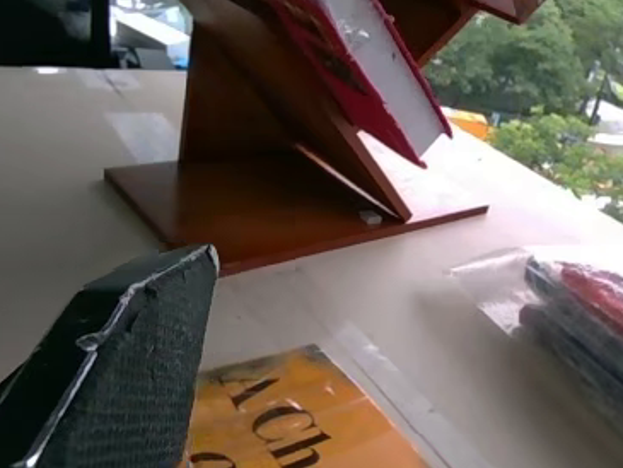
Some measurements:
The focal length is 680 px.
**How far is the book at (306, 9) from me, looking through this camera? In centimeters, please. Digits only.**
32.8

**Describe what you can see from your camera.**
A brown wooden stand holding a red-covered book sits on a pale surface, with an orange printed cover in clear plastic in front of it. To the right is a clear plastic bag with dark and red items inside, and green trees are visible beyond the surface. A dark gripper finger reaches in from the lower left.

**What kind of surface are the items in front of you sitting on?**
A pale, smooth tabletop or counter.

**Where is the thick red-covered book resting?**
It is leaning on the slanted part of the brown wooden stand.

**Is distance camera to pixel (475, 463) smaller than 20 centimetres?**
No.

